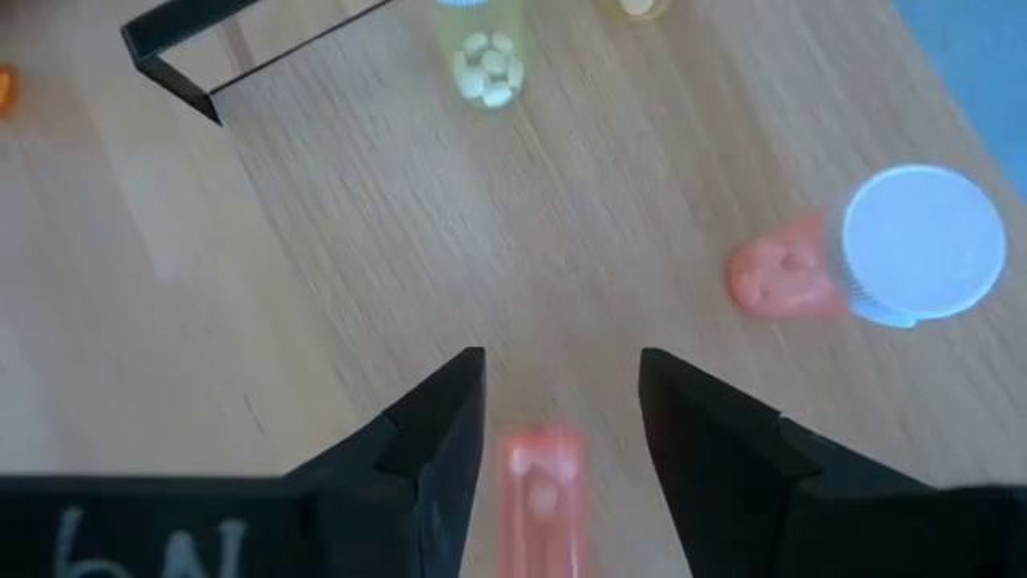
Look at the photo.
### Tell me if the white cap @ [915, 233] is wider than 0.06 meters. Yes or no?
no

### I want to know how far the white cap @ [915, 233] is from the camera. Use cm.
approximately 8.4 centimeters

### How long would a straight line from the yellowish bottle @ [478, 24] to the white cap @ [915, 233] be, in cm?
approximately 12.5 centimeters

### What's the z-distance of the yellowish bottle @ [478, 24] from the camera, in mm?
approximately 154 millimeters

